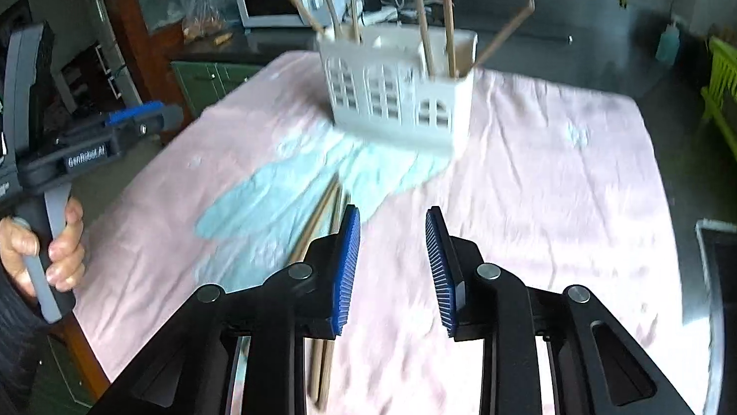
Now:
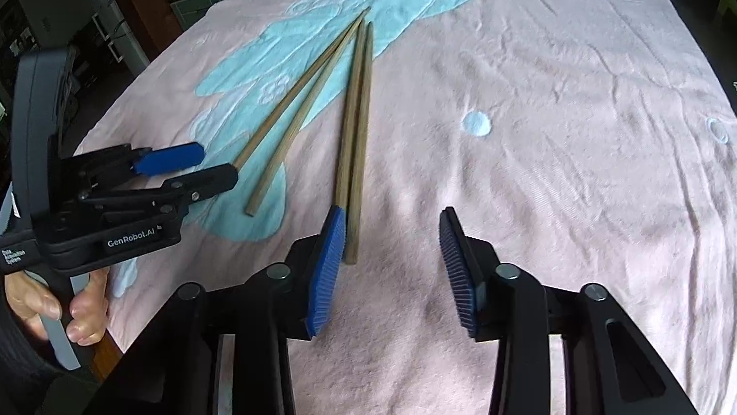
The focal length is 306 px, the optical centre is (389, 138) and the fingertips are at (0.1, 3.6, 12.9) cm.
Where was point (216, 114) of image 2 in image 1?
[216, 263]
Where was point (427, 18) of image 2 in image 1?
[400, 193]
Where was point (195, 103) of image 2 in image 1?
[195, 242]
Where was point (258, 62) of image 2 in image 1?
[249, 214]
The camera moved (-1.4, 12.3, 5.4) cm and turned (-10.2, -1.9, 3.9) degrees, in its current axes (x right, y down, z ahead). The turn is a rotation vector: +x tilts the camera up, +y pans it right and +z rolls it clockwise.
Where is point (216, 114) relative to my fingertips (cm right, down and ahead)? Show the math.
Match in image 1: (216, 263)
Lens distortion: too large to triangulate
Depth by eye ~ 25.4 cm
Right of the camera ~ -16.2 cm
Down from the camera ~ -2.2 cm
Offset = (right, down, depth) - fingertips = (-16.2, -2.2, 25.4) - (0.1, 3.6, 12.9) = (-16.3, -5.8, 12.5) cm
Between the fingers? no
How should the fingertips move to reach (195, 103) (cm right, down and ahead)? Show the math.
Match in image 1: (195, 242)
Lens distortion: too large to triangulate
Depth by eye ~ 27.2 cm
Right of the camera ~ -20.2 cm
Down from the camera ~ -3.7 cm
Offset = (right, down, depth) - fingertips = (-20.2, -3.7, 27.2) - (0.1, 3.6, 12.9) = (-20.3, -7.3, 14.3) cm
Between the fingers? no
